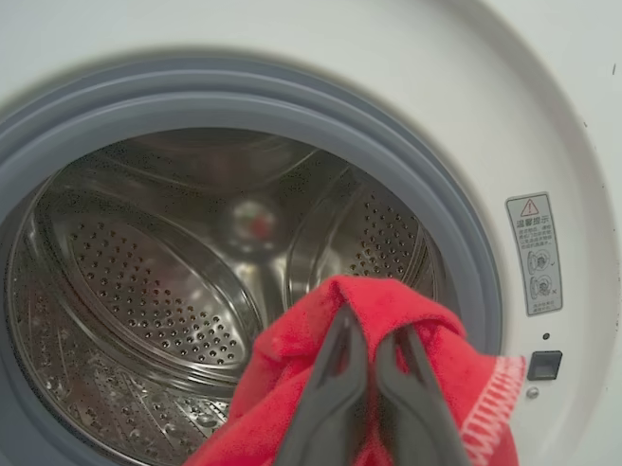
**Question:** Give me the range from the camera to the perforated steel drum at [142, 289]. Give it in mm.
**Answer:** Approximately 578mm.

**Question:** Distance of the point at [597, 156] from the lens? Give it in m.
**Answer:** 0.22m.

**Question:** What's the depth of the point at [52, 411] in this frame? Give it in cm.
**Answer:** It's about 34cm away.

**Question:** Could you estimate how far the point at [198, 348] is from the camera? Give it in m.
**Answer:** The camera is 0.61m from the point at [198, 348].

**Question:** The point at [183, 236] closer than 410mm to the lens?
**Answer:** No

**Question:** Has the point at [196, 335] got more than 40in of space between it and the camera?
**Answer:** No

